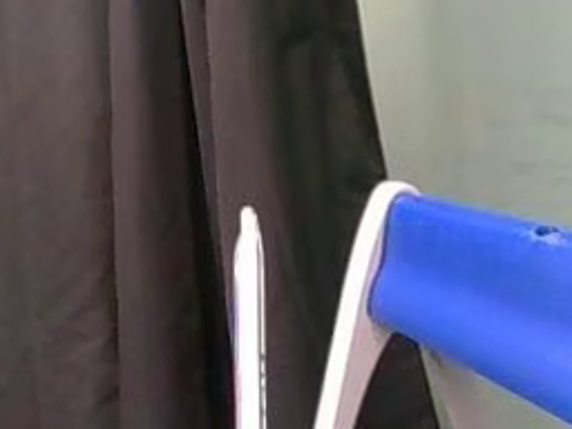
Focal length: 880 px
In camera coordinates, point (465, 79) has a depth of 44.6 in.
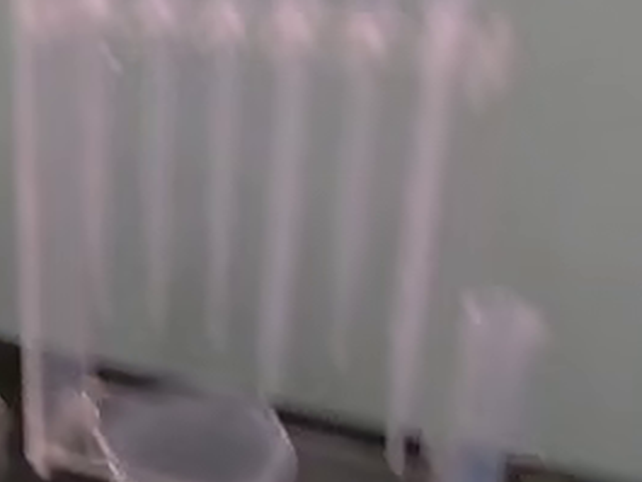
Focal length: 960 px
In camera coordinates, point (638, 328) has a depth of 25.4 in.
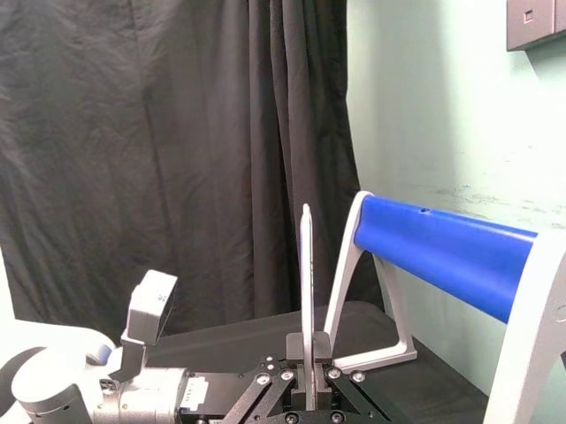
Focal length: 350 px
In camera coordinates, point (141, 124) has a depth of 46.1 in.
